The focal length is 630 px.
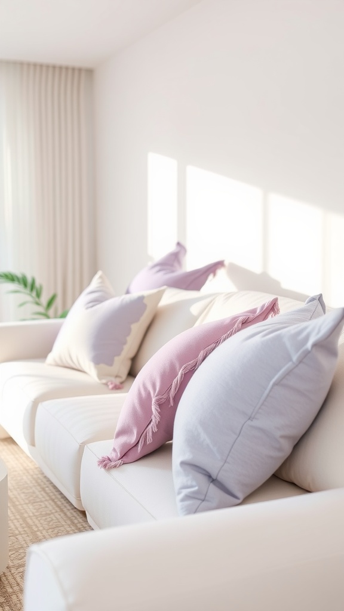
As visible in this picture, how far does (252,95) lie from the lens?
3.01m

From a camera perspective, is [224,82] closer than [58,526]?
No

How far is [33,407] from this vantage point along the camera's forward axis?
8.47ft

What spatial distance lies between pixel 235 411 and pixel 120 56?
3.69 meters

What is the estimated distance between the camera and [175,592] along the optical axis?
888 mm

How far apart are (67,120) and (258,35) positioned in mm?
2366

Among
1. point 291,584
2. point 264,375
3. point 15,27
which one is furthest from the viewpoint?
point 15,27

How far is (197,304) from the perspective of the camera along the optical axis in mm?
2771

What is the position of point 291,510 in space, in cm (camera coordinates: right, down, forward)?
(21, 37, 112)

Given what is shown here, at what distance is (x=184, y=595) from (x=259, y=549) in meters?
0.16

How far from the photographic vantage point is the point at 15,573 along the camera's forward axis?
1943mm

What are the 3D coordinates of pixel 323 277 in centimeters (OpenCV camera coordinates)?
(64, -12, 264)

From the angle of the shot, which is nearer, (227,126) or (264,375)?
(264,375)

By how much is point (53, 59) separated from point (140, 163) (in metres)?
1.13

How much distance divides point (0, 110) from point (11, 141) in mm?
246

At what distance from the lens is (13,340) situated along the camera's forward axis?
11.0 feet

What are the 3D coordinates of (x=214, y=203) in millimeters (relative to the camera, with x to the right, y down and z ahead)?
(230, -560, 3439)

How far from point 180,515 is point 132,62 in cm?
355

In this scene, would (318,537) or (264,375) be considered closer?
(318,537)

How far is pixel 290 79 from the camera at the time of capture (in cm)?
273

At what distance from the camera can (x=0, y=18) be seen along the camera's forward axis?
3684 mm

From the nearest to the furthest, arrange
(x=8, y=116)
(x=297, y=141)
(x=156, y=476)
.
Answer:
(x=156, y=476), (x=297, y=141), (x=8, y=116)

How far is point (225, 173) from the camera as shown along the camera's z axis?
10.8 ft
